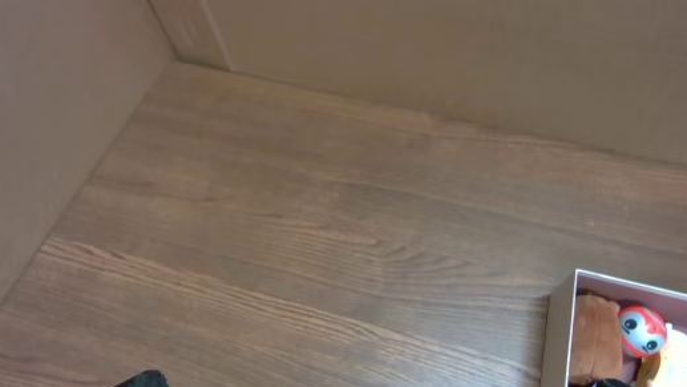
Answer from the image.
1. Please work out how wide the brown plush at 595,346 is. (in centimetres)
Probably around 5.4 cm.
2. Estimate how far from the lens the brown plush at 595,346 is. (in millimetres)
The camera is 475 mm from the brown plush at 595,346.
